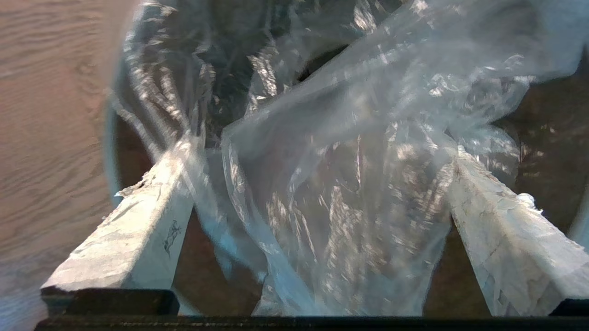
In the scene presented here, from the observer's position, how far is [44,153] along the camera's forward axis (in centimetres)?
45.3

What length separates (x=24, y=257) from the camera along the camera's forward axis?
19.27 inches

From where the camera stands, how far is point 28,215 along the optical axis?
473 mm

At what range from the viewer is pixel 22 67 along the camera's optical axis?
0.433m

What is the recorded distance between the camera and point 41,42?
0.426 metres

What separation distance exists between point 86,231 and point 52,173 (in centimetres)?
10.3

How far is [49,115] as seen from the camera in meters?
0.443

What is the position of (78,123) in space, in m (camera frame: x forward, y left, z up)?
(0.442, 0.326, 0.067)

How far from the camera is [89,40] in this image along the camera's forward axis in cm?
42.1

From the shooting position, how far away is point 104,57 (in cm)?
42.4

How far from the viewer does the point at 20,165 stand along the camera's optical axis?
459 millimetres

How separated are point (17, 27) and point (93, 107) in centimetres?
15.1

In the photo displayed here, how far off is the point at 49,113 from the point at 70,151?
0.062m

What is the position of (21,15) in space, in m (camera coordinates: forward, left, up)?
(0.422, 0.391, 0.218)

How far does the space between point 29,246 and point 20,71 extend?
0.278 meters

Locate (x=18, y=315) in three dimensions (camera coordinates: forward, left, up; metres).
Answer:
(0.515, 0.483, -0.255)

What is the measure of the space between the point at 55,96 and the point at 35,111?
4.1 centimetres
